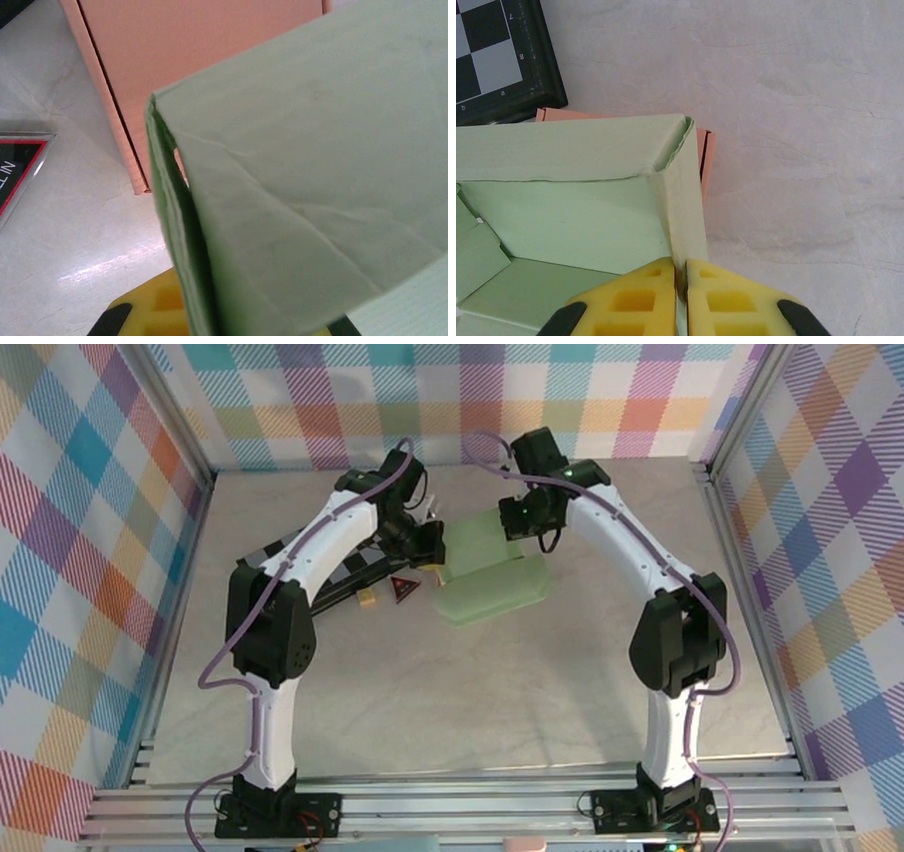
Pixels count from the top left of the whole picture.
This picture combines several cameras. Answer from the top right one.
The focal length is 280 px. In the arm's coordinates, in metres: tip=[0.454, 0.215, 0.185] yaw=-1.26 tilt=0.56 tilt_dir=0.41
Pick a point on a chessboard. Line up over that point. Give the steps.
Chessboard: at (498, 57)
Going straight down, the gripper lands at: (692, 224)
Offset right in the image ≈ -0.170 m
Offset up in the image ≈ 0.153 m
Image right, in the arm's axes = (cos(yaw), sin(yaw)) = (cos(-1.26), sin(-1.26)) = (0.306, -0.952)
Image up, in the arm's axes = (-sin(yaw), cos(yaw)) = (0.952, 0.306)
Move = offset right · image right + offset up · image up = -0.170 · (0.306, -0.952) + 0.153 · (0.952, 0.306) = (0.094, 0.209) m
Target = tip + move = (0.454, 0.215) + (0.094, 0.209) = (0.548, 0.424) m
Distance to move = √(0.094² + 0.209²) = 0.229 m
Lined up before moving (within 0.02 m)? 0.229 ≥ 0.02, so no
